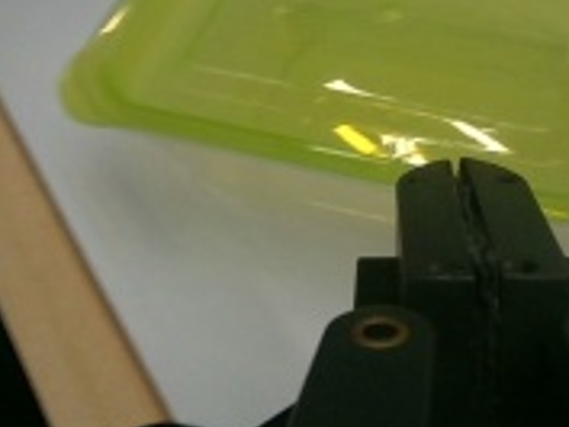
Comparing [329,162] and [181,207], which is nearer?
[329,162]

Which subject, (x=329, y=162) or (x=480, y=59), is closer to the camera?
(x=329, y=162)

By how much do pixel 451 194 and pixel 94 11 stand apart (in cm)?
22.8

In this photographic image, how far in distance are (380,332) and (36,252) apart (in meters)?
0.203

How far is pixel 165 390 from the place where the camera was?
202 mm

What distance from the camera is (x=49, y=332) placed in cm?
23.6

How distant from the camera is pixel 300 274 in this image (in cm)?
20.9

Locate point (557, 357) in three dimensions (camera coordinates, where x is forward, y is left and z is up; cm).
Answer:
(6.9, -2.8, -1.5)

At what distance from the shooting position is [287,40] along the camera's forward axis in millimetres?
244

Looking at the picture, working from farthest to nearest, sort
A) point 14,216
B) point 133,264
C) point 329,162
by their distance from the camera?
1. point 14,216
2. point 133,264
3. point 329,162

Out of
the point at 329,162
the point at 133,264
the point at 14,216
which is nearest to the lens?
the point at 329,162

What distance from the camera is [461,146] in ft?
0.695

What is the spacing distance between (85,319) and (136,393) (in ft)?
0.113

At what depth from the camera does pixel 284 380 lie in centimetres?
19.5

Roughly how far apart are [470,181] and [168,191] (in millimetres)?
146

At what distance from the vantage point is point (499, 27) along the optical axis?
0.230 meters

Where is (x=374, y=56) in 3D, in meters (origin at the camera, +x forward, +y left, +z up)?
(0.236, -0.031, 0.054)

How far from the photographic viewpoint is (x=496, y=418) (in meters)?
0.076

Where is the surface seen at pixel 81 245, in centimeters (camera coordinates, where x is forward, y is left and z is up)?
(23.3, 6.2, -1.0)

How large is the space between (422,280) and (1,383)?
297 millimetres

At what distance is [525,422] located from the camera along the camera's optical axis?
0.246 ft
